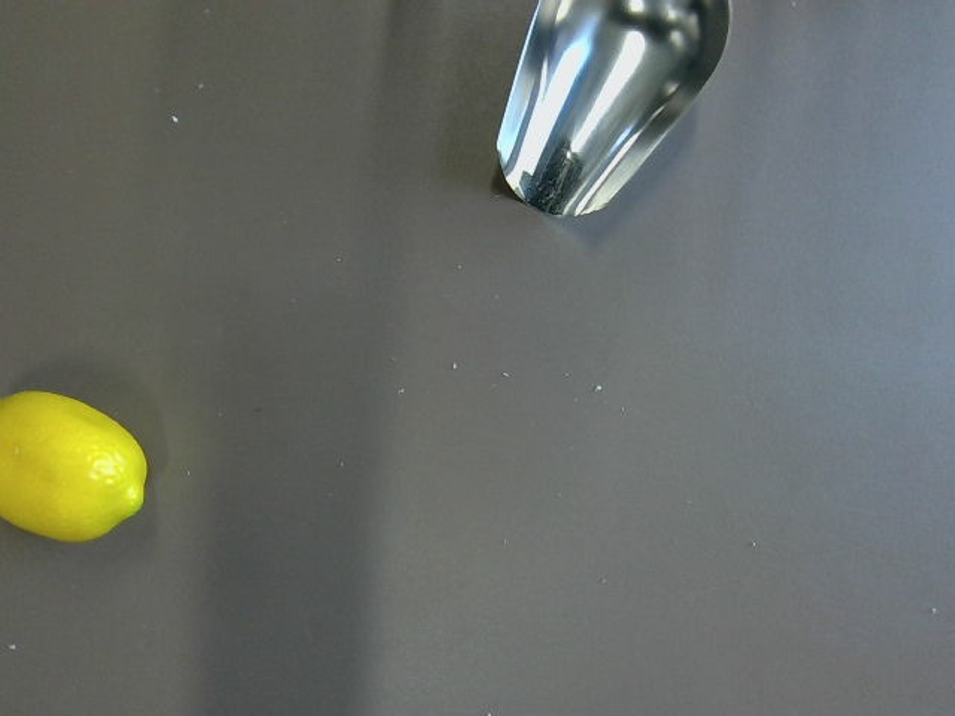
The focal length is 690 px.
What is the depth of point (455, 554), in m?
0.37
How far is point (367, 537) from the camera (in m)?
0.37
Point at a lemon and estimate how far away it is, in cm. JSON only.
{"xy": [70, 463], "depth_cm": 31.8}
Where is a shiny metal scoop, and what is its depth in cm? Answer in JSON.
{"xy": [612, 70], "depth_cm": 35.2}
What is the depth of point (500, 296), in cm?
37.1
